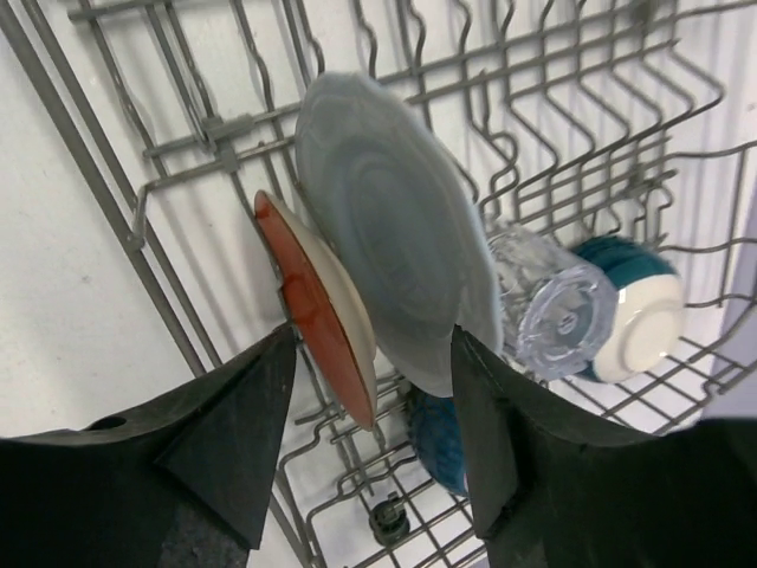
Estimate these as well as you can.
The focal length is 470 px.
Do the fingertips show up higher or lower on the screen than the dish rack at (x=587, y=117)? lower
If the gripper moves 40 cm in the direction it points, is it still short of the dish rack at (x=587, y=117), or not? no
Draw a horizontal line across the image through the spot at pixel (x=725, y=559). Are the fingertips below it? no
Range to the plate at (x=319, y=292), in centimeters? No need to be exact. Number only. 19
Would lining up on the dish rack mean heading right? yes
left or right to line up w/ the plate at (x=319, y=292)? left
